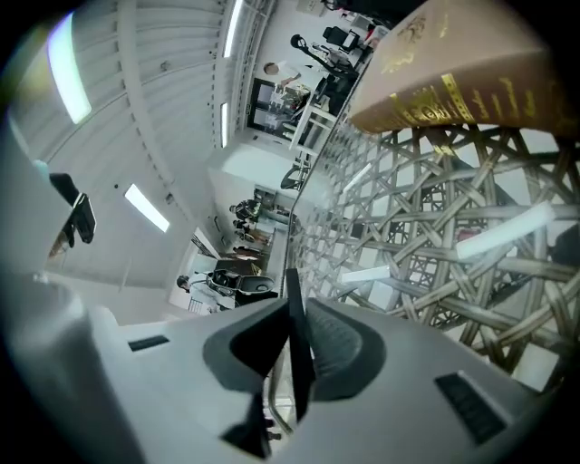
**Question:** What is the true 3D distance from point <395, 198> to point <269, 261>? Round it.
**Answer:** 383 cm

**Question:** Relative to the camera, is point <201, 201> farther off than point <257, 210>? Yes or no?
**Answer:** Yes

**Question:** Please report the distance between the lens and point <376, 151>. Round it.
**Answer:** 16 cm

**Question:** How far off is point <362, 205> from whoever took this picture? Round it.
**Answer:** 16 cm

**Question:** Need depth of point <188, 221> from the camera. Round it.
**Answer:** 329 cm

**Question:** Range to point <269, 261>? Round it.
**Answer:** 375 cm

